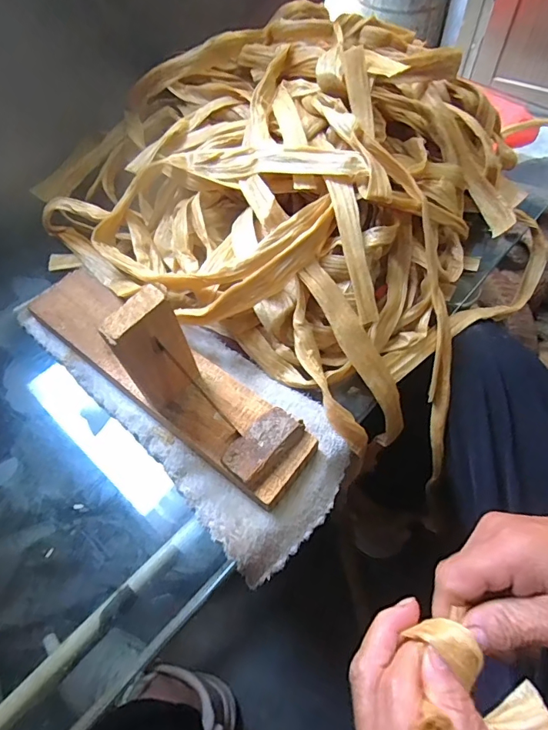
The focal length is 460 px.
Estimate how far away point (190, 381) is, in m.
0.298
